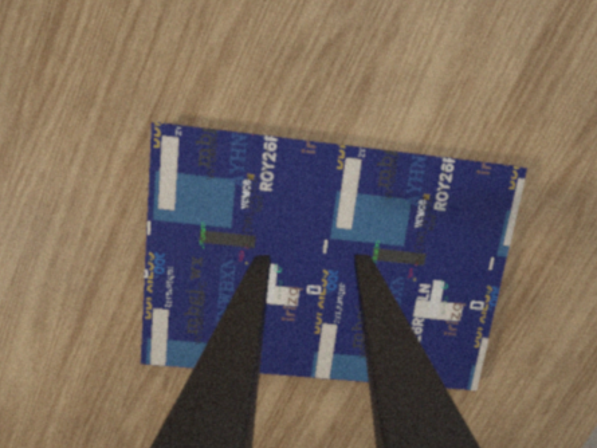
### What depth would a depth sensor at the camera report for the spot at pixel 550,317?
The depth is 10.6 in.

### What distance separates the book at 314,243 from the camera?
That's 9.5 in.

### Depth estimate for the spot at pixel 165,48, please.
Its depth is about 8.9 in.

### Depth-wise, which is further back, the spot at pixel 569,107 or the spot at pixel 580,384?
The farther one is the spot at pixel 580,384.

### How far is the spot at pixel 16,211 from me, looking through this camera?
9.6 in, roughly.

